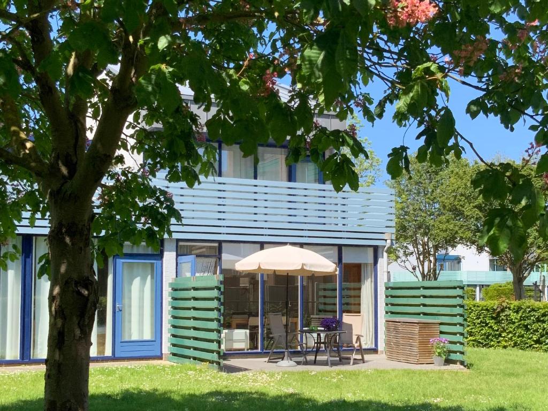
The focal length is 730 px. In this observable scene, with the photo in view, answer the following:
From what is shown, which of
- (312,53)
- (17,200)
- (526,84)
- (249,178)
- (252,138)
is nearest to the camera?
(312,53)

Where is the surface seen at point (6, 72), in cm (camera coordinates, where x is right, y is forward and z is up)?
(-146, 396, 72)

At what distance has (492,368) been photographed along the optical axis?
15000mm

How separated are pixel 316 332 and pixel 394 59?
10.2 metres

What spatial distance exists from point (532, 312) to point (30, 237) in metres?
13.2

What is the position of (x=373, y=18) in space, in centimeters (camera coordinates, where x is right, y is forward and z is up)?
(51, 374, 96)

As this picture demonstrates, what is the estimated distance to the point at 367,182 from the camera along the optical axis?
4509 centimetres

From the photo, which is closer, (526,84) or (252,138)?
(252,138)

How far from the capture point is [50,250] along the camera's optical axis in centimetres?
554

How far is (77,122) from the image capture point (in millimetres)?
5883

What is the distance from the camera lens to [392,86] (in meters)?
5.39

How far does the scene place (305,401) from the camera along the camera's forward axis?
10.3m

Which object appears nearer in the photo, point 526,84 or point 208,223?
point 526,84

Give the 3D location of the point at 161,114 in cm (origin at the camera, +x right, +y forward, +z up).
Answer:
(-122, 786, 98)

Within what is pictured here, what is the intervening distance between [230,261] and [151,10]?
13.0 meters

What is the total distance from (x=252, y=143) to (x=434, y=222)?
3486 centimetres

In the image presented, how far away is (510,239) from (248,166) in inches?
596

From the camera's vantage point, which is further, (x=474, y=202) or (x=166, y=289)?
(x=474, y=202)

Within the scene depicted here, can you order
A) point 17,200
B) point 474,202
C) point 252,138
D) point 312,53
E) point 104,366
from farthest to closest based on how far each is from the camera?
point 474,202
point 104,366
point 17,200
point 252,138
point 312,53

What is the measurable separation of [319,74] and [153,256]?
46.6 feet

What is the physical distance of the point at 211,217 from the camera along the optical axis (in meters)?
17.0

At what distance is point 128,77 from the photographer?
201 inches

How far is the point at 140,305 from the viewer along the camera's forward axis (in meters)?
16.5
